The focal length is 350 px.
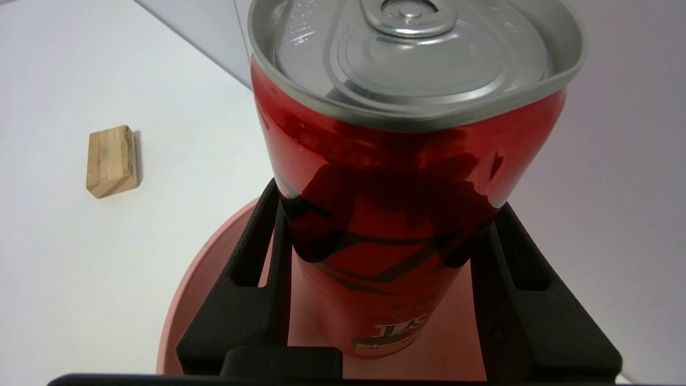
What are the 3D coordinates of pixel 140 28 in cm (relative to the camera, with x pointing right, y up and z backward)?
(-26.8, 21.7, -45.0)

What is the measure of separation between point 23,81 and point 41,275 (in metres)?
0.269

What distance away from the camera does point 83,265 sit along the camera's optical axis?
0.239 m

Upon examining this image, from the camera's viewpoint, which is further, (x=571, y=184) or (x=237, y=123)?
(x=237, y=123)

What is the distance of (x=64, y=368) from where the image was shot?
0.650 feet

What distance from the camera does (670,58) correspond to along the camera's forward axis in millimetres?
118

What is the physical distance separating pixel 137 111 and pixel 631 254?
40.2 centimetres

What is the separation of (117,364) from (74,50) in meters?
0.398

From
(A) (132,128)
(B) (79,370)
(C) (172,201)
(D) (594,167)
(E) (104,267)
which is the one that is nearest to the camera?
(D) (594,167)

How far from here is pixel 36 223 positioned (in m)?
0.260

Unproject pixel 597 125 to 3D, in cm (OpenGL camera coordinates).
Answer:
(10.6, 3.0, -14.5)

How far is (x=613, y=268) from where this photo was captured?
17.4cm

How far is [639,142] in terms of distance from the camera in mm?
138

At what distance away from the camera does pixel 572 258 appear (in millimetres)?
189

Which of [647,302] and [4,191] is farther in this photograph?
[4,191]

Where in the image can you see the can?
(407, 161)

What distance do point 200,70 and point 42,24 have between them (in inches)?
10.33

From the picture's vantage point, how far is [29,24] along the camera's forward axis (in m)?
0.454
